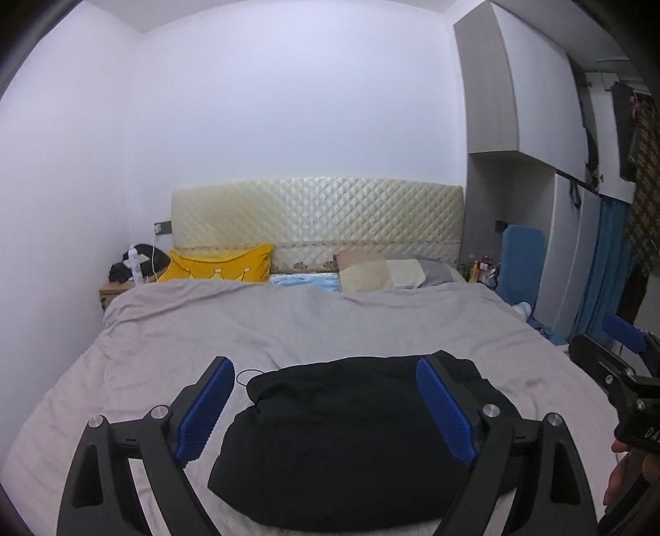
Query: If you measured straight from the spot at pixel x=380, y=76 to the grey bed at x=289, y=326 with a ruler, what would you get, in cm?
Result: Measured point to point, the spot at pixel x=380, y=76 and the grey bed at x=289, y=326 are 142.6 cm apart.
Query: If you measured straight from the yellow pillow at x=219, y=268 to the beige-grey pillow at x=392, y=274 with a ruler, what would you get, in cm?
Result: Measured point to point, the yellow pillow at x=219, y=268 and the beige-grey pillow at x=392, y=274 are 83.1 cm apart.
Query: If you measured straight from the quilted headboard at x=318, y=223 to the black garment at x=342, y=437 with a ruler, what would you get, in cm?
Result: Measured point to point, the quilted headboard at x=318, y=223 and the black garment at x=342, y=437 are 113.6 cm apart.
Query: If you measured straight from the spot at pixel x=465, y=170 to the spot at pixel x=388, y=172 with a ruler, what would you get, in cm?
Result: Measured point to point, the spot at pixel x=465, y=170 and the spot at pixel x=388, y=172 are 48.9 cm apart.
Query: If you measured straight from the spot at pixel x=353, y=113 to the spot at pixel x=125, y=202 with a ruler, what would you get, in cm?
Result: Measured point to point, the spot at pixel x=353, y=113 and the spot at pixel x=125, y=202 are 153.2 cm apart.
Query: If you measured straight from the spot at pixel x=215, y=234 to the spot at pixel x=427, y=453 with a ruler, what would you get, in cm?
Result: Measured point to point, the spot at pixel x=215, y=234 and the spot at pixel x=427, y=453 are 134.7 cm apart.
